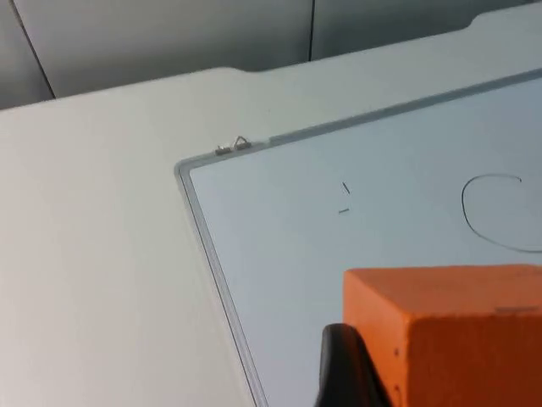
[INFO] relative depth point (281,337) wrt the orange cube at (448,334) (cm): 39.9
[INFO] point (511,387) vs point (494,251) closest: point (511,387)
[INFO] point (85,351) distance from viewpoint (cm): 48.9
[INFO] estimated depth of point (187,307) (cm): 51.6
